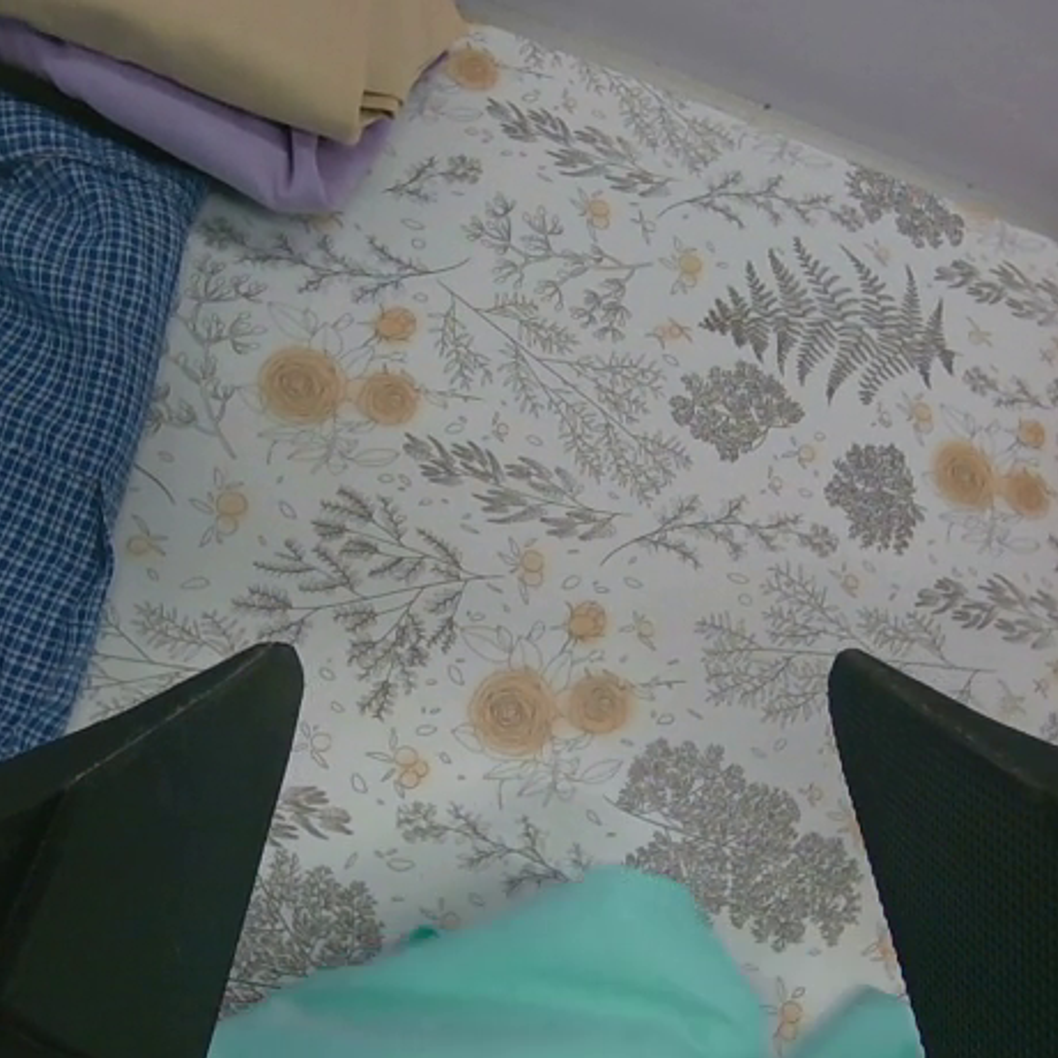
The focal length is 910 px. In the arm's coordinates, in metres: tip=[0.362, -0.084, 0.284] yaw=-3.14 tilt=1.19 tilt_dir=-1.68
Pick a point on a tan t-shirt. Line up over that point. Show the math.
Tan t-shirt: at (332, 67)
Where the gripper would land: (399, 769)
Gap right in the picture ≈ -0.054 m
Gap up in the picture ≈ 0.265 m
Picture right, in the arm's axes = (cos(yaw), sin(yaw)) = (cos(-3.14), sin(-3.14)) = (-1.000, -0.002)
Picture up, in the arm's axes = (-sin(yaw), cos(yaw)) = (0.002, -1.000)
Move = gap right × picture right + gap up × picture up = -0.054 × (-1.000, -0.002) + 0.265 × (0.002, -1.000) = (0.055, -0.265) m
Target = tip + move = (0.362, -0.084) + (0.055, -0.265) = (0.417, -0.349) m
Distance to move = √(0.055² + (-0.265)²) = 0.271 m
Lined up before moving (within 0.02 m)? 0.271 ≥ 0.02, so no
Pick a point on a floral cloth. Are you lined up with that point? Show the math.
Floral cloth: at (642, 408)
Where the gripper would land: (399, 769)
Gap right in the picture ≈ 0.112 m
Gap up in the picture ≈ 0.185 m
Picture right, in the arm's axes = (cos(yaw), sin(yaw)) = (cos(-3.14), sin(-3.14)) = (-1.000, -0.002)
Picture up, in the arm's axes = (-sin(yaw), cos(yaw)) = (0.002, -1.000)
Move = gap right × picture right + gap up × picture up = 0.112 × (-1.000, -0.002) + 0.185 × (0.002, -1.000) = (-0.112, -0.185) m
Target = tip + move = (0.362, -0.084) + (-0.112, -0.185) = (0.250, -0.269) m
Distance to move = √((-0.112)² + (-0.185)²) = 0.216 m
Lined up (within 0.02 m)? 0.216 ≥ 0.02, so no
